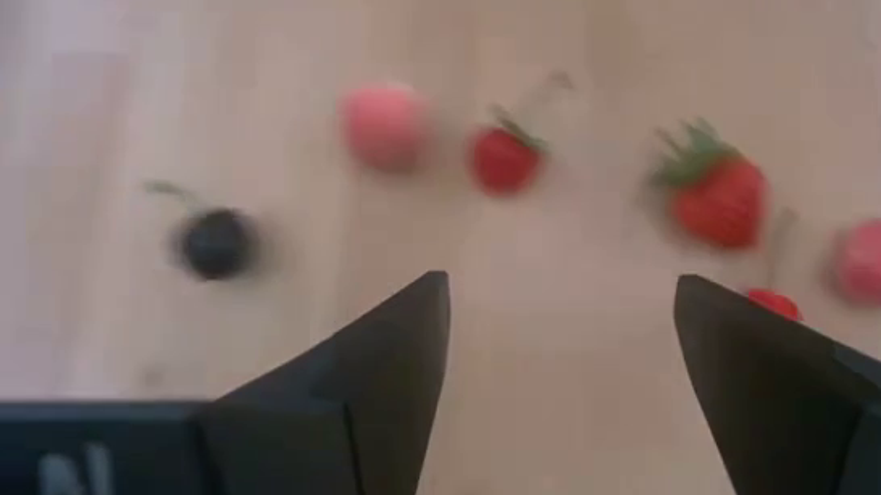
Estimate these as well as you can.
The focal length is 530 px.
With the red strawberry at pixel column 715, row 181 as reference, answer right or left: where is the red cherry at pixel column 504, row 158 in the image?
left

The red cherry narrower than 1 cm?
no

